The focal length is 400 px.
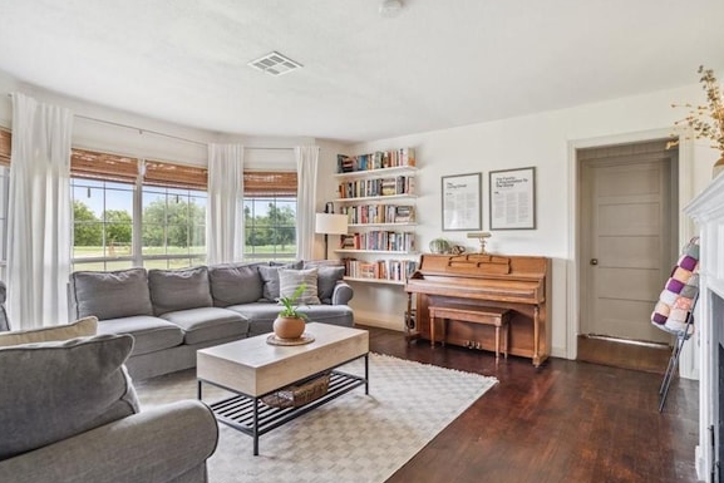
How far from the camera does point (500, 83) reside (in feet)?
10.6

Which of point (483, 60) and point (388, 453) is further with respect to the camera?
point (483, 60)

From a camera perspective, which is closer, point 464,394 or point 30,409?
point 30,409

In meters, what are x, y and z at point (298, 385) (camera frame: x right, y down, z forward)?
(-0.40, 0.90, 2.47)

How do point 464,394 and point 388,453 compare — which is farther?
point 464,394

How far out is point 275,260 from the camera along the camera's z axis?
503 centimetres

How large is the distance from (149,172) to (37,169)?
1.07m

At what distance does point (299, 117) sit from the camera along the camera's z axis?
4.13 m

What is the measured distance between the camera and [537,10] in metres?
2.18

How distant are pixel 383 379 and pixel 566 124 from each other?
2.93 meters

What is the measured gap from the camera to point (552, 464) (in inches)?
81.3

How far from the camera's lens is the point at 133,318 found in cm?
325

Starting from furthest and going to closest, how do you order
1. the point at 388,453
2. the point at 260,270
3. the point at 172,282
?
1. the point at 260,270
2. the point at 172,282
3. the point at 388,453

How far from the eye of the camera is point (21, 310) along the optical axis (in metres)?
3.10

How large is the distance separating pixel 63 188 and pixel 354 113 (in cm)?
277

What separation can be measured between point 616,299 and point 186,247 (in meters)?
5.03

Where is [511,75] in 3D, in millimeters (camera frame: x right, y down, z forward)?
(1143, -1274, 3078)

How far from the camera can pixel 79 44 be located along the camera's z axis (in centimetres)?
251

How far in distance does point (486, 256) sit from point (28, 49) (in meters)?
4.08

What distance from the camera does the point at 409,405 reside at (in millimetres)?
2706

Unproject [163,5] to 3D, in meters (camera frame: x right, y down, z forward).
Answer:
(-1.07, -1.27, 2.09)

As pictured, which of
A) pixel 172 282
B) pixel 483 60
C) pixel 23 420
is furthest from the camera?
pixel 172 282

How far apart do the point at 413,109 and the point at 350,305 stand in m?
2.68
